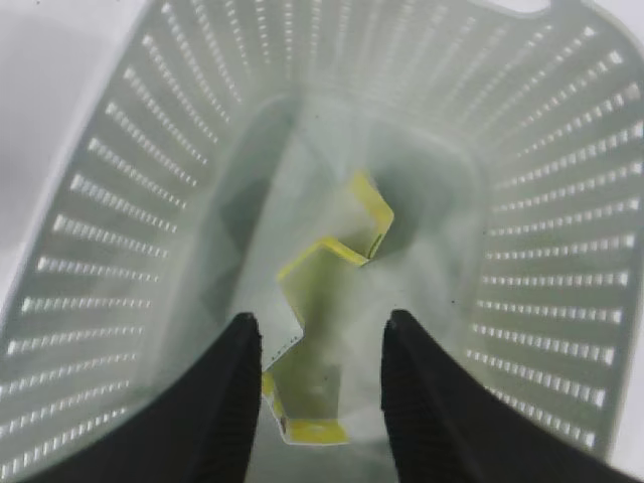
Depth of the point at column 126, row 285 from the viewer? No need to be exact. 18 cm
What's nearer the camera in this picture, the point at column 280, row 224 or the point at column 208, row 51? The point at column 208, row 51
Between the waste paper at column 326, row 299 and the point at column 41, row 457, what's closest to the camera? The point at column 41, row 457
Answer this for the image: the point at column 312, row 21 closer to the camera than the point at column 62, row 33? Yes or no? Yes
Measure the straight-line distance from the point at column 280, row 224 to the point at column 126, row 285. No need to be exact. 7 cm
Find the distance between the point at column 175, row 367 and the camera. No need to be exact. 21 cm
